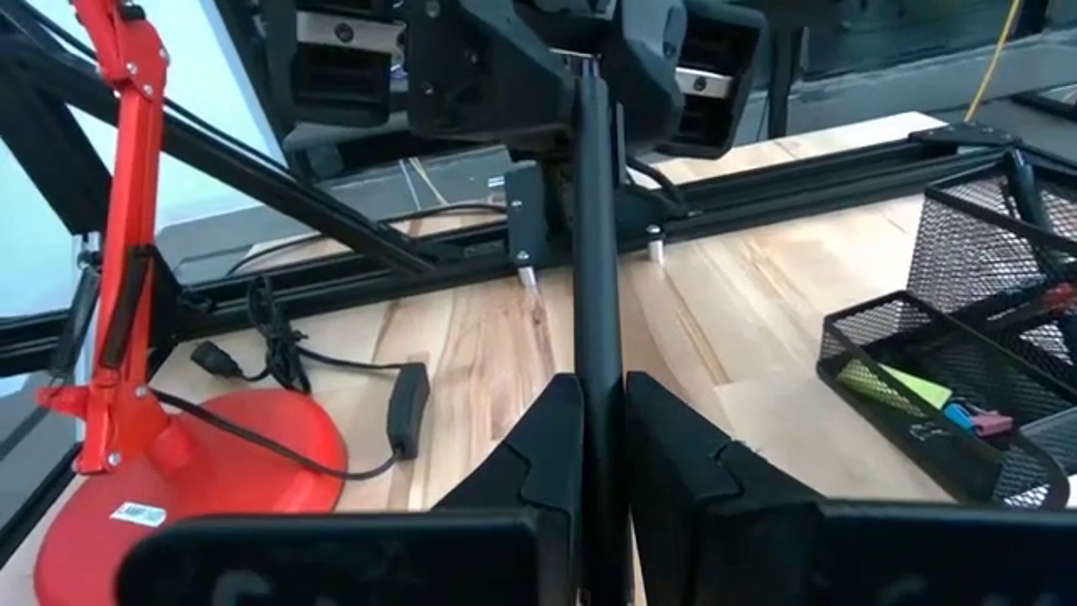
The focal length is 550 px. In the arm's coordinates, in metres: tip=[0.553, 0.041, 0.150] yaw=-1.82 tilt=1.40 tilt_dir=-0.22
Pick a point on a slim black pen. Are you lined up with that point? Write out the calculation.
Slim black pen: at (593, 253)
Where the gripper would land if lowered vertically: (603, 396)
Offset right in the image: about 0.002 m
Offset up in the image: about 0.017 m
Image right, in the arm's axes = (cos(yaw), sin(yaw)) = (cos(-1.82), sin(-1.82)) = (-0.247, -0.969)
Image up, in the arm's axes = (-sin(yaw), cos(yaw)) = (0.969, -0.247)
Move = offset right * image right + offset up * image up = 0.002 * (-0.247, -0.969) + 0.017 * (0.969, -0.247) = (0.016, -0.006) m
Target = tip + move = (0.553, 0.041) + (0.016, -0.006) = (0.569, 0.035) m
Distance to move = sqrt(0.016^2 + (-0.006)^2) = 0.017 m
Lined up (within 0.02 m)? 0.017 < 0.02, so yes
